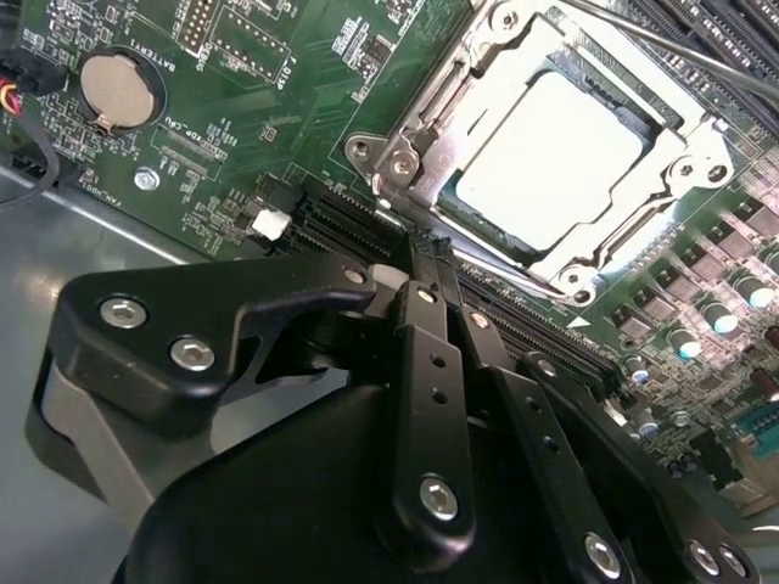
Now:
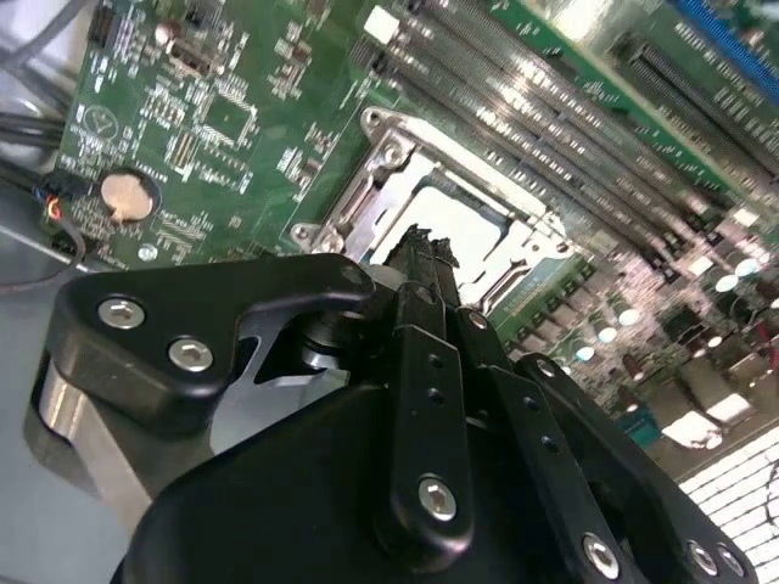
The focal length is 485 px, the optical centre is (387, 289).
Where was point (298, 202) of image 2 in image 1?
[359, 102]
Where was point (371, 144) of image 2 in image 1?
[473, 7]
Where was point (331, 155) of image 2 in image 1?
[412, 27]
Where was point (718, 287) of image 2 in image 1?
out of view
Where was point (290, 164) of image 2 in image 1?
[351, 43]
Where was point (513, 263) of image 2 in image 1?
[650, 194]
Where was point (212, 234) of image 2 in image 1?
[236, 152]
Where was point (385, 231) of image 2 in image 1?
[479, 145]
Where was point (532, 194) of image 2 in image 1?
[689, 90]
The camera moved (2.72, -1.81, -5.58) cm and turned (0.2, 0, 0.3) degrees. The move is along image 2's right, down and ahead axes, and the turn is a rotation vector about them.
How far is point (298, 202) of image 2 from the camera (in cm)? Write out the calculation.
In image 1: (359, 102)
Lens distortion: small
With the camera's turn undone = (359, 102) rotated by (-0.2, 0, -0.3) degrees = (358, 104)
Shift in y = 104 - 202 = -98 px
Pixels from centre = 104 - 289 = -185 px
Depth = (focal length · move down - pixels from centre · move ahead) / shift = (485 · (-1.81) - (-185) · (-5.58)) / (-98) = (-877.85 - 1032.3) / (-98) = -1910.15 / (-98) = 19.5 cm
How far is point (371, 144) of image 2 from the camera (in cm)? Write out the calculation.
In image 1: (473, 7)
Lens distortion: small
With the camera's turn undone = (473, 7) rotated by (-0.2, 0, -0.3) degrees = (471, 9)
Shift in y = 9 - 144 = -135 px
Pixels from centre = 9 - 289 = -280 px
Depth = (focal length · move down - pixels from centre · move ahead) / shift = (485 · (-1.81) - (-280) · (-5.58)) / (-135) = (-877.85 - 1562.4) / (-135) = -2440.25 / (-135) = 18.1 cm
